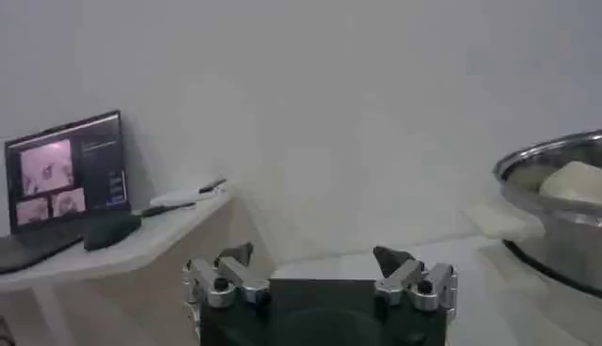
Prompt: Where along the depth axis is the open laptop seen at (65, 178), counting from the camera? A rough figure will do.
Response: About 31 inches

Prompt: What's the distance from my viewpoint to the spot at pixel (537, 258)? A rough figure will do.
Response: About 11 inches

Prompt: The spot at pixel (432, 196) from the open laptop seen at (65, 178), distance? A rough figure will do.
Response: About 35 inches

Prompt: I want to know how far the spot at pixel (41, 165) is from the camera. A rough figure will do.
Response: About 31 inches

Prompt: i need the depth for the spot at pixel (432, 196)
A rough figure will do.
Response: About 26 inches

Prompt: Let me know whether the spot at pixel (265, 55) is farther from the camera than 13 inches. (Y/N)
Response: Y

